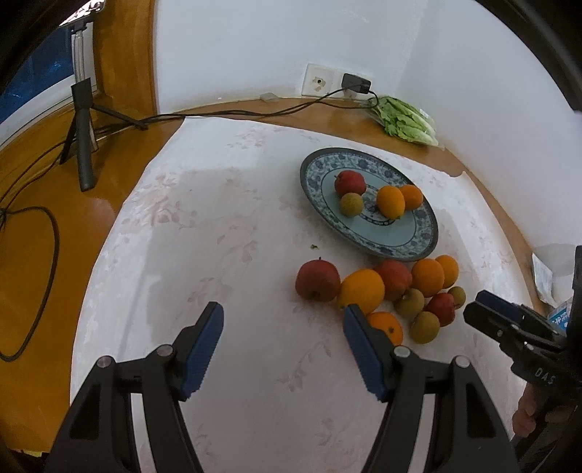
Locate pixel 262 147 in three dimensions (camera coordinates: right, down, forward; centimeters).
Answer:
(-2.5, -13.1, 26.9)

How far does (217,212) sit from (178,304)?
0.09m

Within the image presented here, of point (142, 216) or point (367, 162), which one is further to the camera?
point (367, 162)

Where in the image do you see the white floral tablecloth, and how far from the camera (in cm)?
(218, 218), 18.9 cm

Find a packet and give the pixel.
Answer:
(558,318)

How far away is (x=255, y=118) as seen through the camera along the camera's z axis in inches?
13.24

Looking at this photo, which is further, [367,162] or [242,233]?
[367,162]

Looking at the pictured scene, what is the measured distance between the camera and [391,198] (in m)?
0.21

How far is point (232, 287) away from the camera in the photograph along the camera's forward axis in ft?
0.51

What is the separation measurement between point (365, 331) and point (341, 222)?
134 mm

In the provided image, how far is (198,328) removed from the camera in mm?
88

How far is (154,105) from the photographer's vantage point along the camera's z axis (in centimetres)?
28.4

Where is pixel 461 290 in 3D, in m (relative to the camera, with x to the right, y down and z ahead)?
(0.183, 0.042, 0.170)

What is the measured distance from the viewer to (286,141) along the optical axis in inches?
11.51

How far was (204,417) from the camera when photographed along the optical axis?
0.10m

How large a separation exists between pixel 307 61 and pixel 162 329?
0.55 m

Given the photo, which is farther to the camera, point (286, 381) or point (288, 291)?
point (288, 291)

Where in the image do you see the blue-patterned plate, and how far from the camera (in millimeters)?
(418, 240), 211 millimeters

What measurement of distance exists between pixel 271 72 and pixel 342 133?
20.8 centimetres

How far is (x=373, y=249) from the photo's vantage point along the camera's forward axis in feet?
0.62
